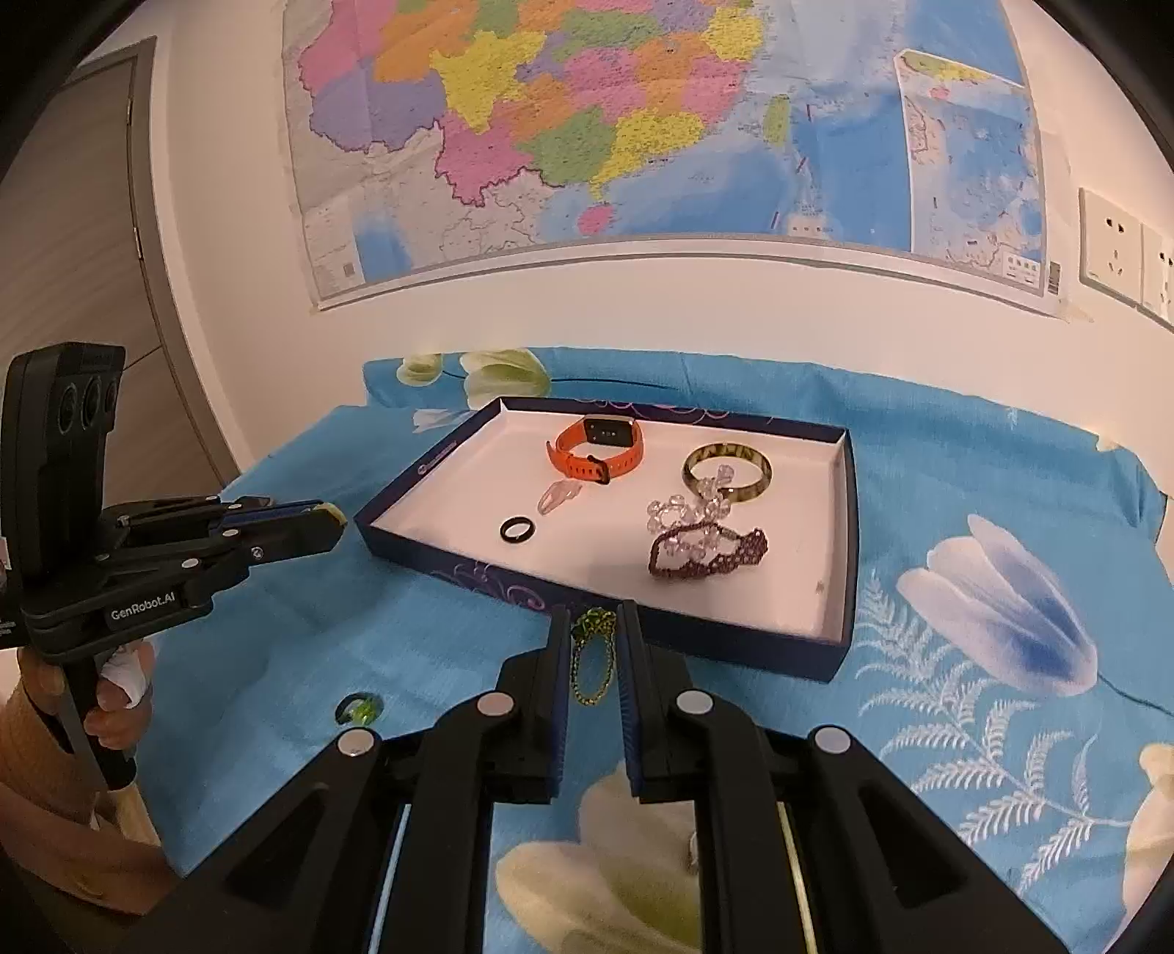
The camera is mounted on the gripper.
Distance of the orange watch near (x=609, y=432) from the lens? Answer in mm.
348 millimetres

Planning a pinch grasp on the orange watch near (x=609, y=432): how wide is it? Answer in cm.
7.1 centimetres

